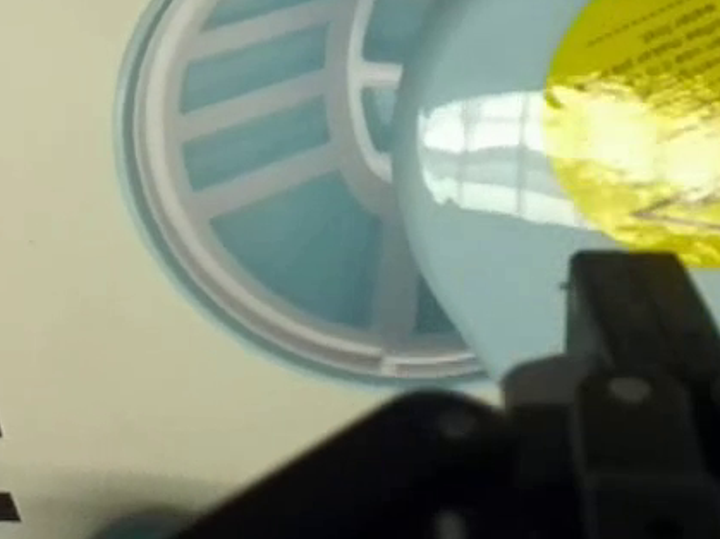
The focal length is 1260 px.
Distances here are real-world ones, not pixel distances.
The distance of the point at [315, 153] from the point at [241, 284] is about 1.4 inches.
From the lens, the point at [50, 145] is about 18.9 inches away.
Comparing how far the point at [315, 153] and the point at [62, 93] are from the camera, the farther is the point at [62, 93].
